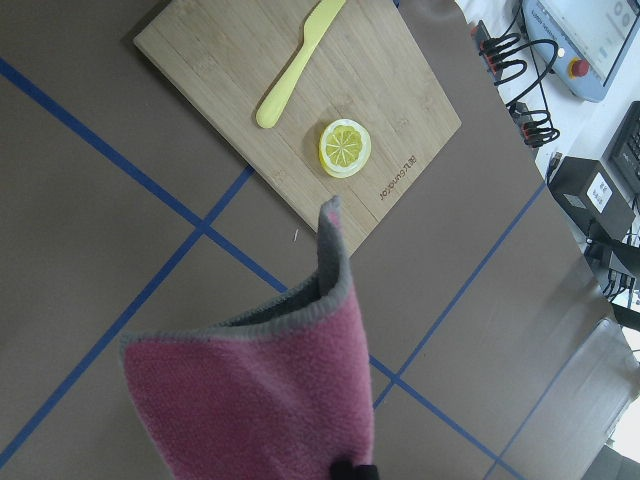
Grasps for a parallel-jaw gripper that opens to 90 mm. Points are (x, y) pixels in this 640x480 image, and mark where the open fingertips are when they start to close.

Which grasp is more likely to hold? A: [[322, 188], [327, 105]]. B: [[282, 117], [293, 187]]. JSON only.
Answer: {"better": "A", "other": "misses"}

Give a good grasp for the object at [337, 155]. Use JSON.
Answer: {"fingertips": [[333, 185], [348, 110]]}

